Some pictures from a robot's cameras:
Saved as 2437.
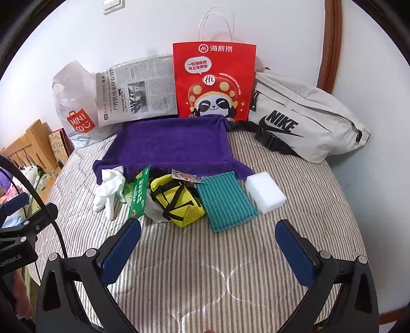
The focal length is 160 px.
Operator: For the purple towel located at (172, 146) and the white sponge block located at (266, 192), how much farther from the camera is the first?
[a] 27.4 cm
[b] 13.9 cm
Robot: b
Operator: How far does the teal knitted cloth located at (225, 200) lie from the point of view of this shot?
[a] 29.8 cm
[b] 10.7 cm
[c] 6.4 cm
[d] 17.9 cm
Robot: a
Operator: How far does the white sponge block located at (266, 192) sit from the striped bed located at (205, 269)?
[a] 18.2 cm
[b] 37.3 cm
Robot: a
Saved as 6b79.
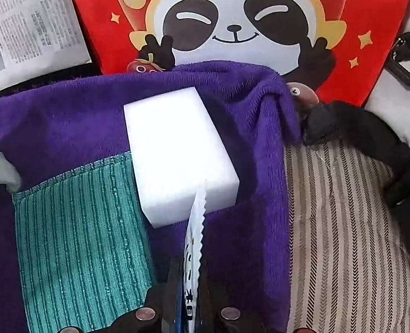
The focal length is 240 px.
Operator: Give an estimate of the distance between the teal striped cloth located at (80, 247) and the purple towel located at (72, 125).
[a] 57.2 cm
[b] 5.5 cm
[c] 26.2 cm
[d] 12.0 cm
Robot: d
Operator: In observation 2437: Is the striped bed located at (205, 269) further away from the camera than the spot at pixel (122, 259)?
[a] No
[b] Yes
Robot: b
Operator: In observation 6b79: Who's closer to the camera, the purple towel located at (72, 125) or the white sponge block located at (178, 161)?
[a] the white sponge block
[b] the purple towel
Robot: a
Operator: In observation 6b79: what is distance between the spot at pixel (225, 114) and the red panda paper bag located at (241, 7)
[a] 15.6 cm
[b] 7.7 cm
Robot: b
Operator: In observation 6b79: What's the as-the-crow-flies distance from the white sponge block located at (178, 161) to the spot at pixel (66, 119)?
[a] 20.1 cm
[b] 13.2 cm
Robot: b
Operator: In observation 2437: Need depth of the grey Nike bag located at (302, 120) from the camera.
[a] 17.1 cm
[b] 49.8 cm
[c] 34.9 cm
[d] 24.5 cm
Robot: c
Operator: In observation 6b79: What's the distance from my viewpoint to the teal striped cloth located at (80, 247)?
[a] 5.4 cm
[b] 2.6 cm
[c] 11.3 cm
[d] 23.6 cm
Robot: c
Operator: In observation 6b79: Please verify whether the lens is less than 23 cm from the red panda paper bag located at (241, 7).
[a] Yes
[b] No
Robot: a
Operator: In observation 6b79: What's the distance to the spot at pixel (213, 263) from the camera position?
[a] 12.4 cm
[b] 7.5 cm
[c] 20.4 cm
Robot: a
